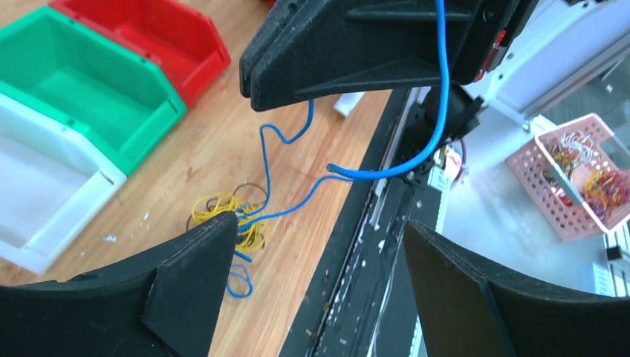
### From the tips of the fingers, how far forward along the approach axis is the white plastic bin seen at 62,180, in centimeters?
14.4 cm

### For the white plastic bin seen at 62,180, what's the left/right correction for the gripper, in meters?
left: 0.294 m

